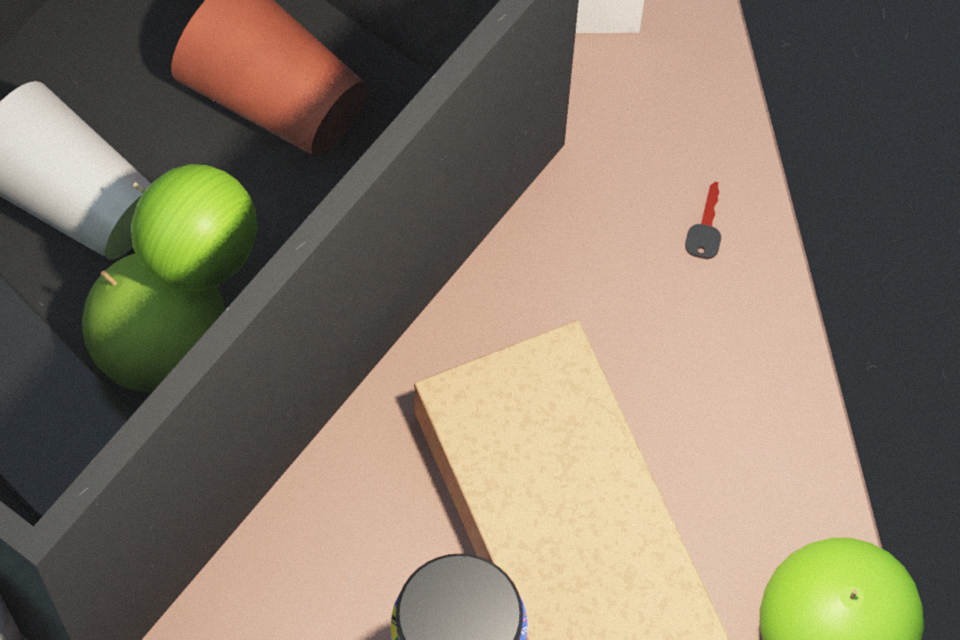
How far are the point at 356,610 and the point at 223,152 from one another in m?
0.275

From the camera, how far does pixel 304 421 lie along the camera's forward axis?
1.380 m

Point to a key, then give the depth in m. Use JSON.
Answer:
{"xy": [705, 230], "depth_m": 1.463}

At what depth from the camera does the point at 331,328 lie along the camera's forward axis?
1318mm

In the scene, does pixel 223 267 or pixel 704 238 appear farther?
pixel 704 238

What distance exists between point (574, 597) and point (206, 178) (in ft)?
0.923

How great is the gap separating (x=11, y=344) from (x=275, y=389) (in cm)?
19.5

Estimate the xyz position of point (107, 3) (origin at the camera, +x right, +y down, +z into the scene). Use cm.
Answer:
(-21.3, -18.1, 151.2)

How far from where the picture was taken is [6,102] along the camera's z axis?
1415 millimetres

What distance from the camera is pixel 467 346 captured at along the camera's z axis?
1.438 m

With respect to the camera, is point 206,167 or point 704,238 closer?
point 206,167

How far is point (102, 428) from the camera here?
1404 millimetres

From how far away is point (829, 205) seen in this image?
2.281 metres

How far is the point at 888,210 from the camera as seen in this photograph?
2.280 meters

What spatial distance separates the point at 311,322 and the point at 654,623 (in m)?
0.232

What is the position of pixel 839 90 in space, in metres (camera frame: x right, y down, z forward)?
(0.316, -0.202, 2.324)

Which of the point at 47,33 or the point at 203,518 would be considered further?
the point at 47,33

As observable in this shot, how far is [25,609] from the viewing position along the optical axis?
1.289 m
